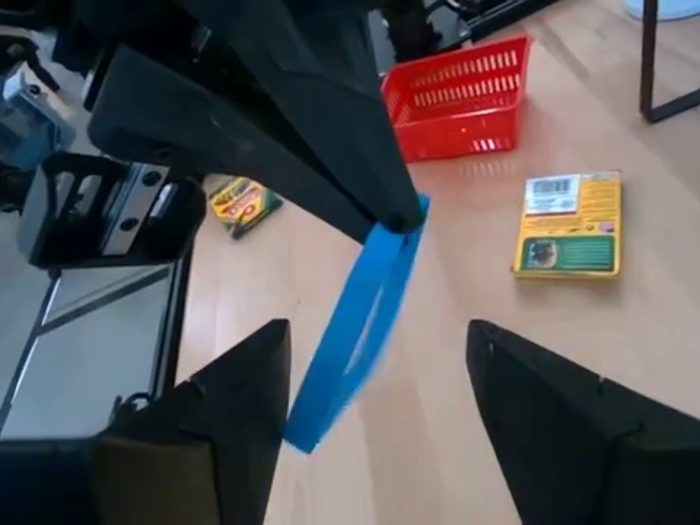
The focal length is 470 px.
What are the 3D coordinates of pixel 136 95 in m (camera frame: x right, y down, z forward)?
(-0.051, -0.040, 0.112)

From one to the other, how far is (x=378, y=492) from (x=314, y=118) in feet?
0.934

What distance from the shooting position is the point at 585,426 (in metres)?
0.066

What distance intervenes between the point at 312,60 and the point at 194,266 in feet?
1.644

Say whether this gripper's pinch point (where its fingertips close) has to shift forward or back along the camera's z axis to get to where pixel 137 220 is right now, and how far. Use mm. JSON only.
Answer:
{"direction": "forward", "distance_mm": 51}

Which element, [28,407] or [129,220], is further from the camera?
[28,407]

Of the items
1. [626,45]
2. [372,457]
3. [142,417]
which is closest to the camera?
[142,417]

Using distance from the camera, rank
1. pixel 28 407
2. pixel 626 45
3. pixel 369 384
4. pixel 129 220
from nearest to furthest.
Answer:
1. pixel 129 220
2. pixel 369 384
3. pixel 626 45
4. pixel 28 407

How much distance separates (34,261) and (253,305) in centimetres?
34.0

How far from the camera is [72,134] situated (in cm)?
242.8

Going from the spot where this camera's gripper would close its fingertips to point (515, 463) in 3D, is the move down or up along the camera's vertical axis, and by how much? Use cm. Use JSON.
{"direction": "down", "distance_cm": 1.8}

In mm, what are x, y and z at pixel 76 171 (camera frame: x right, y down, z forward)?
(-85, -28, 145)

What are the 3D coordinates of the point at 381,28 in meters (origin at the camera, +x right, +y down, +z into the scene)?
(0.043, -0.319, 0.643)

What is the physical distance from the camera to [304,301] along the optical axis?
0.451 meters

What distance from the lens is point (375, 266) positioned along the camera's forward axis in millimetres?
97

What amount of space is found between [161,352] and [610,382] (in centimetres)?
48.4

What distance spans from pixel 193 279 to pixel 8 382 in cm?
199.2

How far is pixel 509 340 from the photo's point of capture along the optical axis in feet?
0.305

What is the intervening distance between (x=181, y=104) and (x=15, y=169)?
73.5 centimetres

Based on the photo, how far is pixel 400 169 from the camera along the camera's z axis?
0.331 ft

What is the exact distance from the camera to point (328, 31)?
107 mm

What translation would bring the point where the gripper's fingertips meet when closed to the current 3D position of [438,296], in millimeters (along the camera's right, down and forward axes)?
(63, 10, 279)

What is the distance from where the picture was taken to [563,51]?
0.510 metres

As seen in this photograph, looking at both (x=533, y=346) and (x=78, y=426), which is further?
(x=78, y=426)

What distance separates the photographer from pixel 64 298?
2237mm

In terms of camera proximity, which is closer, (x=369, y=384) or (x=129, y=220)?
(x=129, y=220)

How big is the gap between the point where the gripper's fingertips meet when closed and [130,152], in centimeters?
8.4
